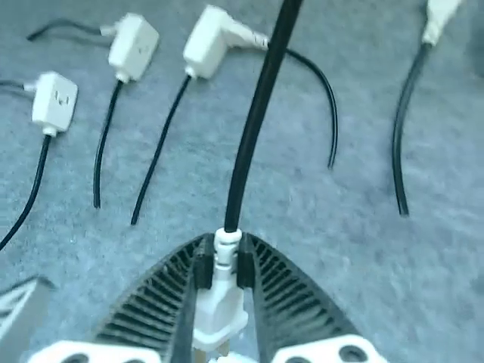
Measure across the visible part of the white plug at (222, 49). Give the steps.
Physical size ≈ 5.2 cm
Endpoints: (205, 78), (239, 22)
Size in the image = sqrt((239 - 205)^2 + (78 - 22)^2) = 66 px
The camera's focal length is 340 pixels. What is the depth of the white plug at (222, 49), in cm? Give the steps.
Depth = focal length * physical size / size in the image = 340 * 5.2 / 66 = 26.8 cm
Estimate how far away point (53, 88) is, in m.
0.32
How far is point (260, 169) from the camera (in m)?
0.26
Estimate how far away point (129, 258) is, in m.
0.28
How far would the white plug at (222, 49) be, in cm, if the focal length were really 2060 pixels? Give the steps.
Depth = focal length * physical size / size in the image = 2060 * 5.2 / 66 = 162.3 cm
